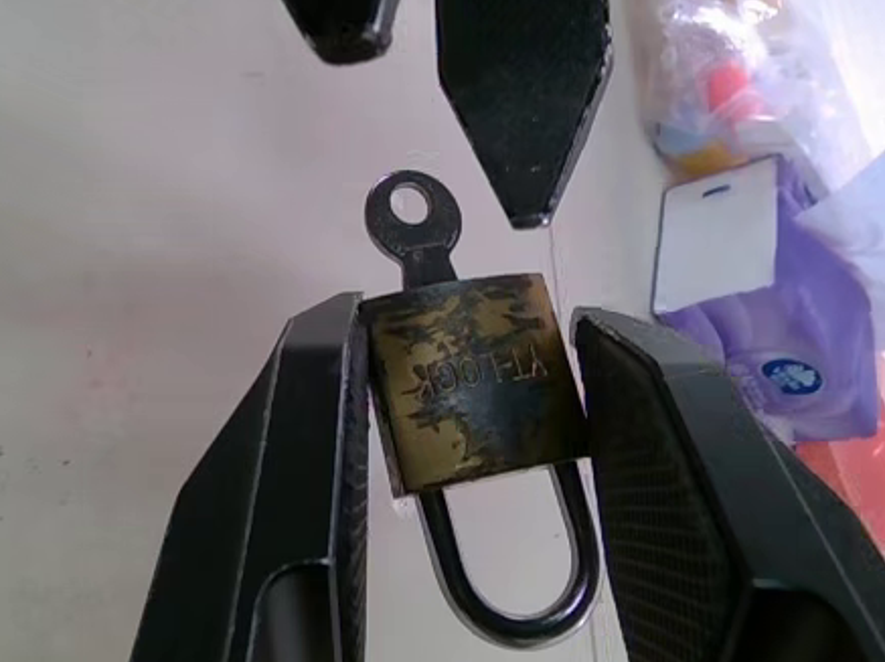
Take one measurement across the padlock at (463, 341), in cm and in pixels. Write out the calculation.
Real span ≈ 6.7 cm
Endpoints: (428, 176), (530, 647)
Span in the image = sqrt((530 - 428)^2 + (647 - 176)^2) = 482 px
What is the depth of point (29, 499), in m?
0.147
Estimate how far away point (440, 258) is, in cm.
11.1
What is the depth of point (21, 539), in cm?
14.3
